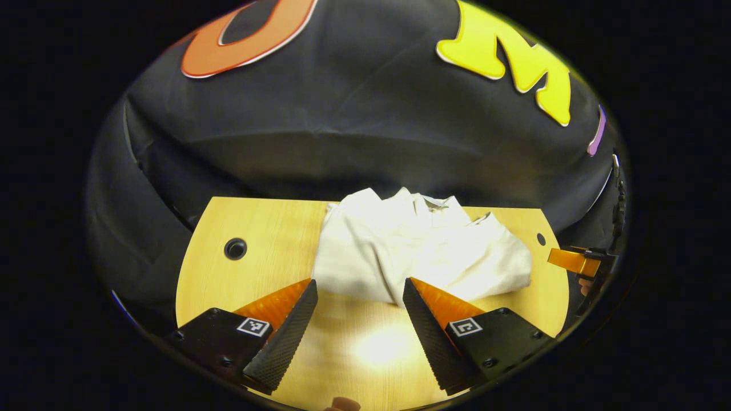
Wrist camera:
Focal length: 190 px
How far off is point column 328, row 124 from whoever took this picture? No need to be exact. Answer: Its depth is about 24cm.
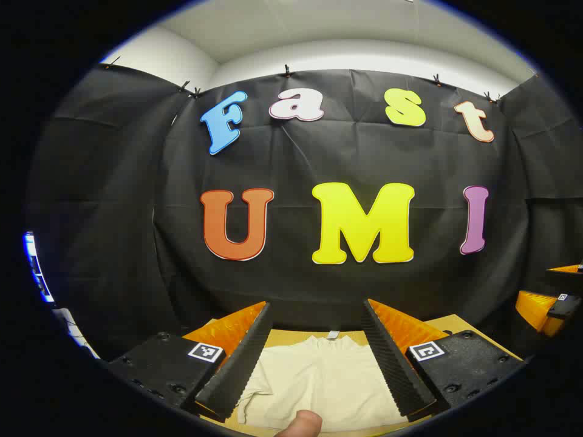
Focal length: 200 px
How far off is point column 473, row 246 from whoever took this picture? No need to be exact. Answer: Its depth is about 49cm.
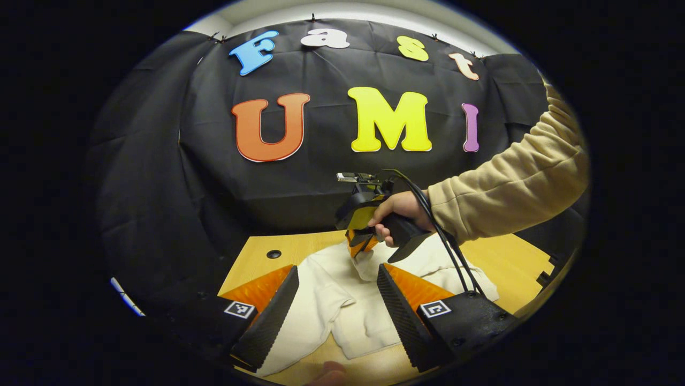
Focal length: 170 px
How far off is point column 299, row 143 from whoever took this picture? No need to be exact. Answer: Its depth is about 56cm.
